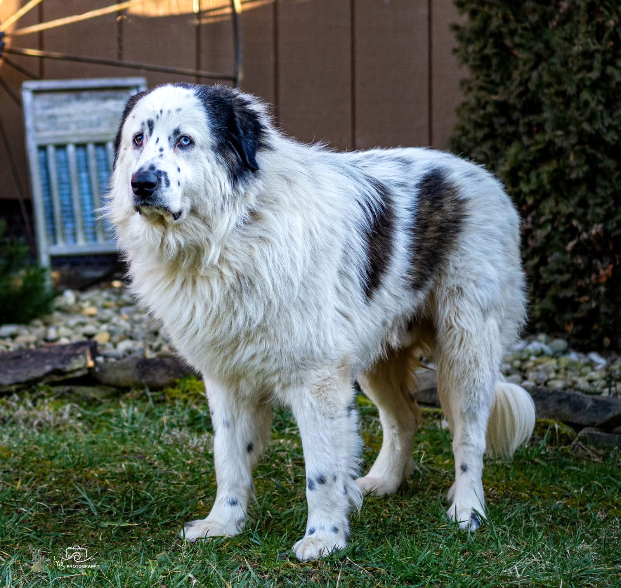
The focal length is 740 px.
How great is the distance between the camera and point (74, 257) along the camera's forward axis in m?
5.77

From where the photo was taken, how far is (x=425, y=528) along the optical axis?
2.76 m

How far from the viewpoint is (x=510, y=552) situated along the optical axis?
2.49m

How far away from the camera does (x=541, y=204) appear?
437 cm

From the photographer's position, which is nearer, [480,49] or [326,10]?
[480,49]

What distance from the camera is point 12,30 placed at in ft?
18.3

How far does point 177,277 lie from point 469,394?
1269 mm

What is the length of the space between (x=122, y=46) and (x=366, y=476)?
4.06 m

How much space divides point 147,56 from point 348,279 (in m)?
3.84

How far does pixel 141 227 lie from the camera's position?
8.23 feet

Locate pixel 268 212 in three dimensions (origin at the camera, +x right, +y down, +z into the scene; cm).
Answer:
(-14, -28, 252)

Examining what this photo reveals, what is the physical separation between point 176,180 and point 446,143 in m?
2.86

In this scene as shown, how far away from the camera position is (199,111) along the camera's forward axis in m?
2.45

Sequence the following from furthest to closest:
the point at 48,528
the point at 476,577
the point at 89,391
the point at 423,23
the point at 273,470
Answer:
1. the point at 423,23
2. the point at 89,391
3. the point at 273,470
4. the point at 48,528
5. the point at 476,577

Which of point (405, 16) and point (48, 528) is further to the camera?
point (405, 16)

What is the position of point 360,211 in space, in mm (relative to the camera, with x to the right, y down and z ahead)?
(181, -301, 2693)

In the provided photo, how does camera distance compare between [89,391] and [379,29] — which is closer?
[89,391]

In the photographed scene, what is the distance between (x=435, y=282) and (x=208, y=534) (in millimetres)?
1287

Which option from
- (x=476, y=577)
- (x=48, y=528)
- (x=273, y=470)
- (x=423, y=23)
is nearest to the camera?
(x=476, y=577)

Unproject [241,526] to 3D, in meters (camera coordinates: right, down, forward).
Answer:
(-0.25, 0.86, 2.74)

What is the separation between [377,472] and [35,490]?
143 centimetres

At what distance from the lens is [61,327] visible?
4.80m

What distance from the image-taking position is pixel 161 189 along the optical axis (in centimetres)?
230
